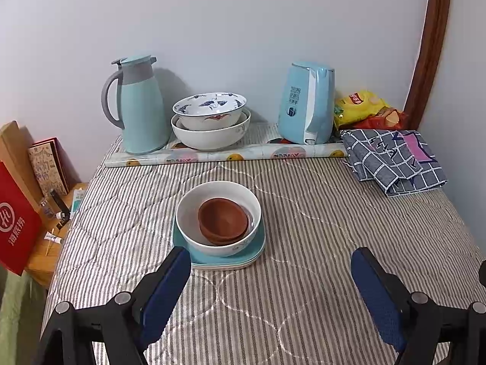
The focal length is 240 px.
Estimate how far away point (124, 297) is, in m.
0.070
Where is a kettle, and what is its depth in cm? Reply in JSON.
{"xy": [307, 103], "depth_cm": 51.8}
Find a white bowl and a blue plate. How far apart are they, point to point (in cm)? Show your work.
White bowl: pixel (186, 215), depth: about 33.0 cm
Blue plate: pixel (243, 258), depth: about 32.3 cm
Difference in the image plane: about 10.5 cm
Depth difference = 33.0 - 32.3 = 0.7 cm
Straight-line distance = sqrt(difference in the image plane^2 + depth difference^2) = sqrt(10.5^2 + 0.7^2) = 10.5 cm
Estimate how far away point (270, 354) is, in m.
0.249
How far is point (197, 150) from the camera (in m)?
0.526
